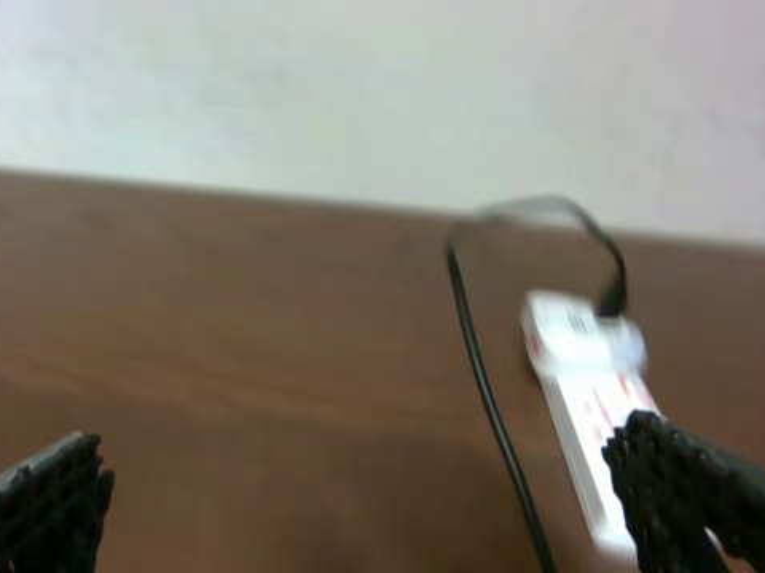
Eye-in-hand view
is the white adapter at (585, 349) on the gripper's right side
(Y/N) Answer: Y.
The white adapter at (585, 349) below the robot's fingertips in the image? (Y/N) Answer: N.
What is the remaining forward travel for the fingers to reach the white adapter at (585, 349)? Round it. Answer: Roughly 0.21 m.
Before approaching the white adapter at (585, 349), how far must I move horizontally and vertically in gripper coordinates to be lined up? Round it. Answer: 0.15 m right and 0.10 m down.
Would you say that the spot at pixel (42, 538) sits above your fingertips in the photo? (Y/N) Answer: N.
